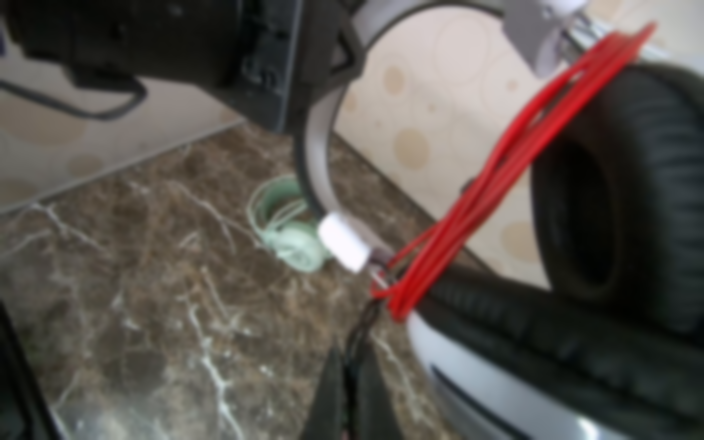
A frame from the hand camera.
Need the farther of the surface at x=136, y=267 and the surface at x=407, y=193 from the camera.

The surface at x=407, y=193

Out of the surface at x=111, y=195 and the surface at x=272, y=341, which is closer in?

The surface at x=272, y=341

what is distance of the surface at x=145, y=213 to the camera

Approximately 49.3 cm

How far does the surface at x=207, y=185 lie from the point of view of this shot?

Approximately 55.7 cm

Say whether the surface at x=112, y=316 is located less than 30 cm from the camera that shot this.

No

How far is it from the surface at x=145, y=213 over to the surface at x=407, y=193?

Approximately 61.8 cm

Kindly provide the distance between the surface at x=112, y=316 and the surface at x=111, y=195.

Approximately 23.8 cm

